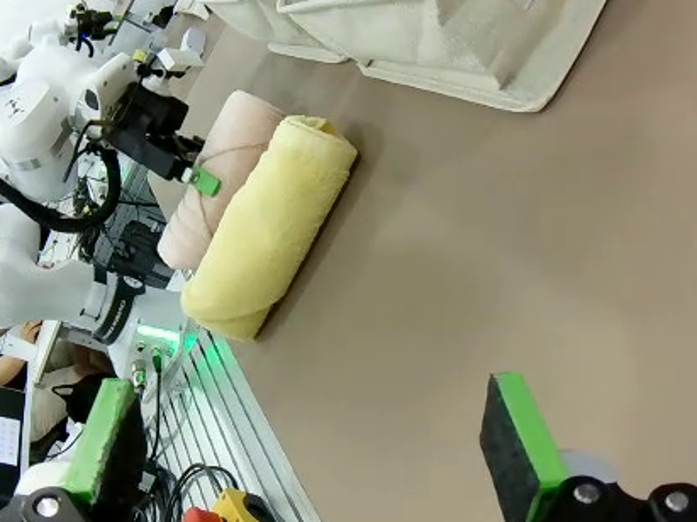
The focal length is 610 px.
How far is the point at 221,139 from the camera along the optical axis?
2.236ft

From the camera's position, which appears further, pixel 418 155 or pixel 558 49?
pixel 418 155

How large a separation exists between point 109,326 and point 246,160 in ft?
1.67

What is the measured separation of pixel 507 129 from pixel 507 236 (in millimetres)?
86

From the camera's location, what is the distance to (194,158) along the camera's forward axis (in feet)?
2.35

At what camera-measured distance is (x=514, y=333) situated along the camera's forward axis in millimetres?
358

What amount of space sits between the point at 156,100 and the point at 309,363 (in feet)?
1.26

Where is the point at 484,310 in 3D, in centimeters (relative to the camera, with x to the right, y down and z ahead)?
(8.6, 3.2, 38.3)

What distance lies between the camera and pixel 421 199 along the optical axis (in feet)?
1.55

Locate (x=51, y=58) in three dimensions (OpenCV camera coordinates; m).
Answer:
(-0.384, -0.260, 0.703)

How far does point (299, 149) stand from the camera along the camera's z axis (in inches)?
20.89

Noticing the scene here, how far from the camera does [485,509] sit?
0.33 metres

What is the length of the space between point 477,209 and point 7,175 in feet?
2.03

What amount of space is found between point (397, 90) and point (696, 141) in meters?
0.31

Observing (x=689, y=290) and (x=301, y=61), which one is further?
(x=301, y=61)

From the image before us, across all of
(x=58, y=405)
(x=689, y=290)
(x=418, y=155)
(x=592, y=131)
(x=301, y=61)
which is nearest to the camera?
(x=689, y=290)

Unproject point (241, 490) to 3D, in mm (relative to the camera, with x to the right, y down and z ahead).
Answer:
(-138, 303, 764)

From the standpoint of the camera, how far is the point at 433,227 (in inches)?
17.77

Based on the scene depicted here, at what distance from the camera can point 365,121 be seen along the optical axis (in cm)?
58.4

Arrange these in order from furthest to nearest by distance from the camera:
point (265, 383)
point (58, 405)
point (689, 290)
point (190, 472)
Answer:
point (58, 405)
point (190, 472)
point (265, 383)
point (689, 290)

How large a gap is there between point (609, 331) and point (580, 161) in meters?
0.11

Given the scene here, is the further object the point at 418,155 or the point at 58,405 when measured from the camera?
the point at 58,405

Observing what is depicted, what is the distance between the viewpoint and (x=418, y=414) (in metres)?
0.40
